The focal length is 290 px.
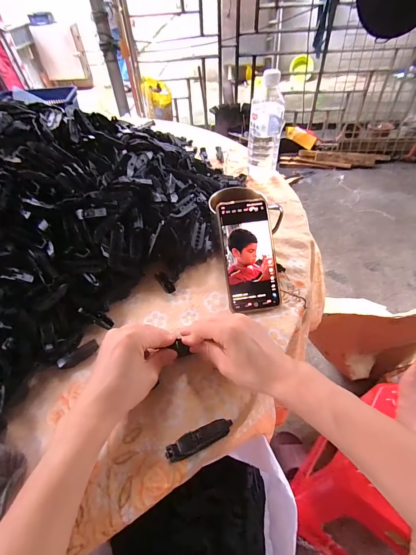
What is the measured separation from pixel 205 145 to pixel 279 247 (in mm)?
437

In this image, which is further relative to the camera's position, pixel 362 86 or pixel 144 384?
pixel 362 86

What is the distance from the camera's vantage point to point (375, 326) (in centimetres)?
83.8

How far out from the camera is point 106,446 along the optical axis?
0.32 m

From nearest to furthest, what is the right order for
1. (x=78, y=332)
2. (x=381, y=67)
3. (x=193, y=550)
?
(x=78, y=332), (x=193, y=550), (x=381, y=67)

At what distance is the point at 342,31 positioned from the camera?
66.48 inches

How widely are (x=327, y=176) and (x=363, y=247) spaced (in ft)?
2.31

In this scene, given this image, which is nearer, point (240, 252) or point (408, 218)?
point (240, 252)

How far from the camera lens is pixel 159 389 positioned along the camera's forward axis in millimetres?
355

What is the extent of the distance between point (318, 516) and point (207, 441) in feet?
1.91

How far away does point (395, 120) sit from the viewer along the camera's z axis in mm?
1988

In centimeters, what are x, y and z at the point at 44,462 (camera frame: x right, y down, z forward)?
(-14.8, 16.8, 26.1)

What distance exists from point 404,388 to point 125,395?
1.767 feet

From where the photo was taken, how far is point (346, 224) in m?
1.77

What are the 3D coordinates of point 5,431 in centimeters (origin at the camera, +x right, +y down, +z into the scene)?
(-22.6, 17.2, 32.3)

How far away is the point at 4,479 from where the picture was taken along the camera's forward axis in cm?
28.7

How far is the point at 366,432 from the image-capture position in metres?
0.27

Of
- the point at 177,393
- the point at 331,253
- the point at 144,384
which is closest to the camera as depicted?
the point at 144,384

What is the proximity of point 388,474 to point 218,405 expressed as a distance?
175mm

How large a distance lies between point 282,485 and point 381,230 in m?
1.69

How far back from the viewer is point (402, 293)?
1.39m

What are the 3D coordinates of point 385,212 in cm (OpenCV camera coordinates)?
(107.6, -39.2, 174.8)
